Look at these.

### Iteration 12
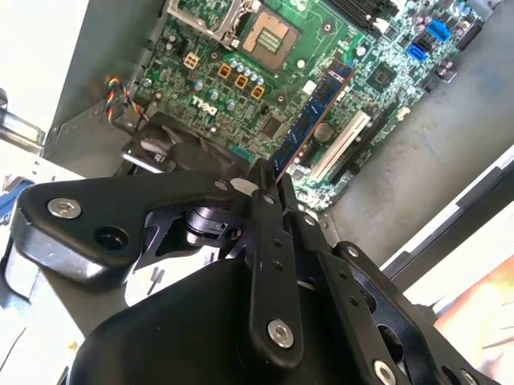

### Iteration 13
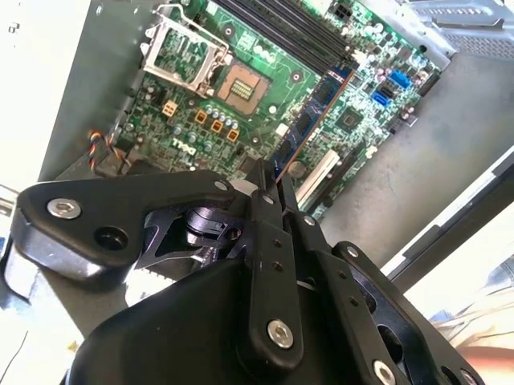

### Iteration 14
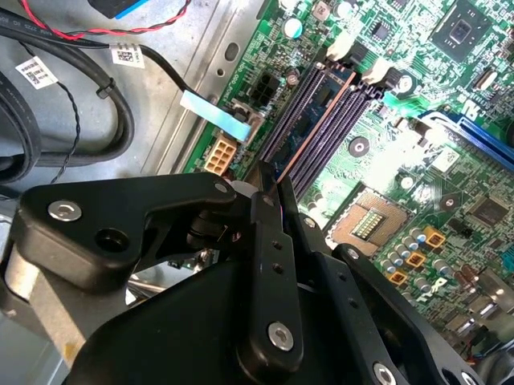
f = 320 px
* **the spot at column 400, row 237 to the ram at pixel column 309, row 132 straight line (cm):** 10.3
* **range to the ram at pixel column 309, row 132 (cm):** 16.6
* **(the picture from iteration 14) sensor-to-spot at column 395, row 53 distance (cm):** 15.8
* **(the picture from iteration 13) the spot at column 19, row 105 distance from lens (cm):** 17.5
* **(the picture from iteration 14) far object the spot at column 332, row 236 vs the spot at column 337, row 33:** spot at column 332, row 236
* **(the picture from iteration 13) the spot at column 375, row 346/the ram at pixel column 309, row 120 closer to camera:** spot at column 375, row 346
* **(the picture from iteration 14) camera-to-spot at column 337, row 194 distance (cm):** 19.4
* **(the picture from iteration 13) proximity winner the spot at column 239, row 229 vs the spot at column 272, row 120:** spot at column 239, row 229
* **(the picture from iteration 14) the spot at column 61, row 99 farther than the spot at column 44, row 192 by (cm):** 10.0
